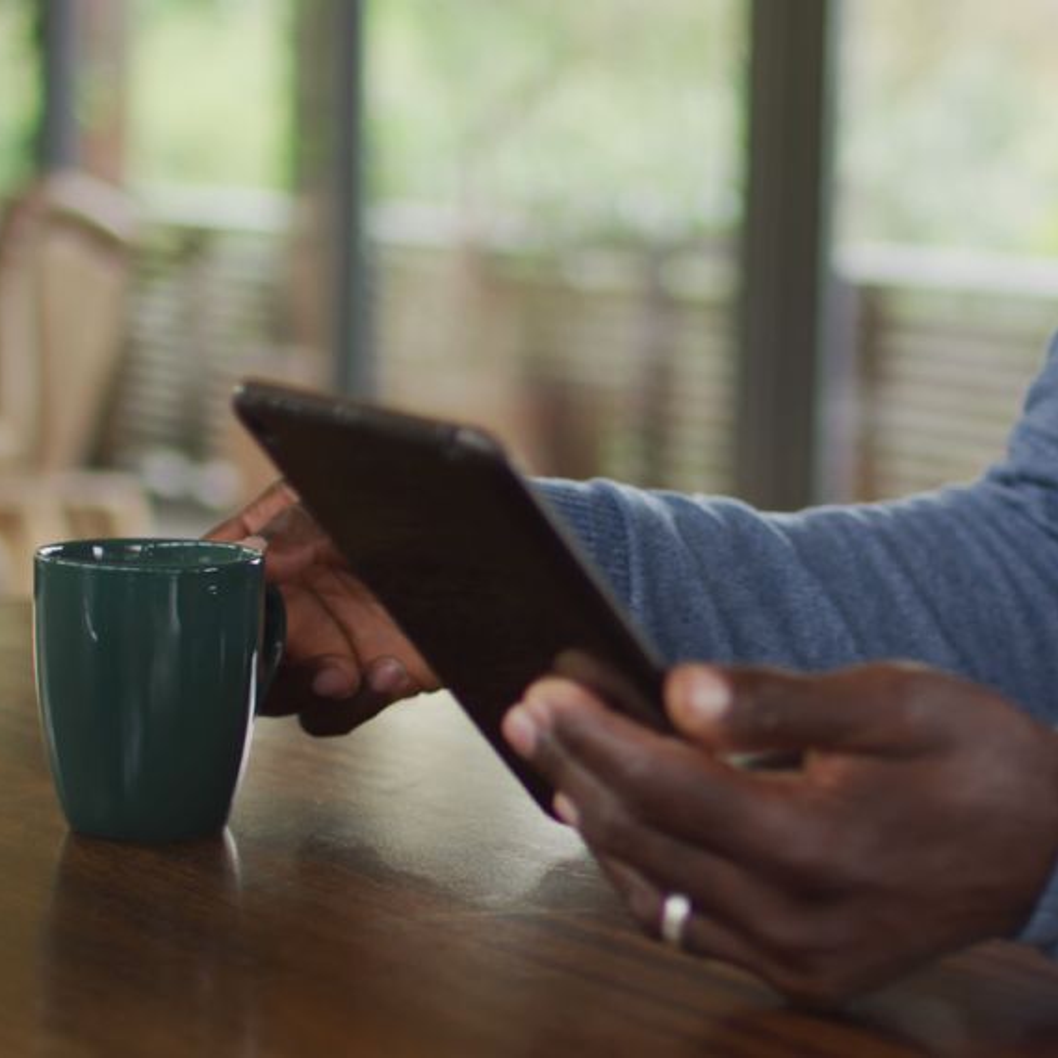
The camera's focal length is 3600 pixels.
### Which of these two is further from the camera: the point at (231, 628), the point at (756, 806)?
the point at (231, 628)

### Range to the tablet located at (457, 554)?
roughly 113.3 cm

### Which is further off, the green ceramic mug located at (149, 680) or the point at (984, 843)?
the green ceramic mug located at (149, 680)

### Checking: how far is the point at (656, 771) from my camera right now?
roughly 104.4 cm

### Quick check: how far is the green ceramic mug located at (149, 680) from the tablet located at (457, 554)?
roughly 17.2 cm

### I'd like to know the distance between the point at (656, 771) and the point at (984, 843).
roughly 9.9 cm

